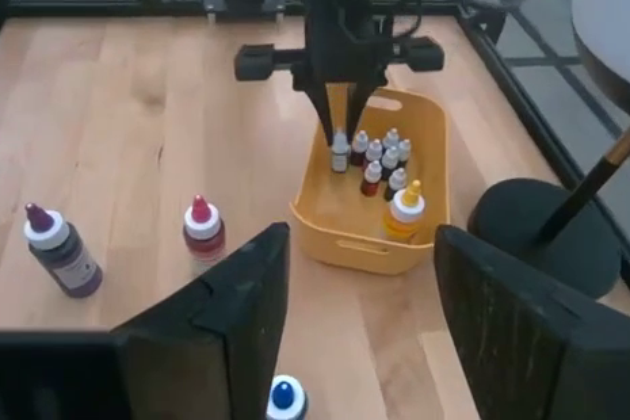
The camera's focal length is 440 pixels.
The TCP must translate sideways to align with the yellow-topped bottle at (403, 217), by 0.058 meters to the right.
Lining my fingers up with the small food coloring bottle at (373, 170) takes a sideways move of 0.043 meters to the right.
